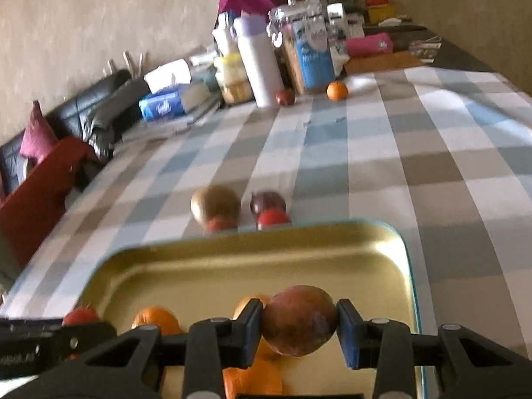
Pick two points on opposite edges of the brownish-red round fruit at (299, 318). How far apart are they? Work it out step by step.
Physical span: about 2.9 cm
Edges: (299, 285), (299, 356)
Apparent span = 356 - 285 = 71 px
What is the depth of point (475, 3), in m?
1.247
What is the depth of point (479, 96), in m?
0.475
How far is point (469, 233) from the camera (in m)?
0.268
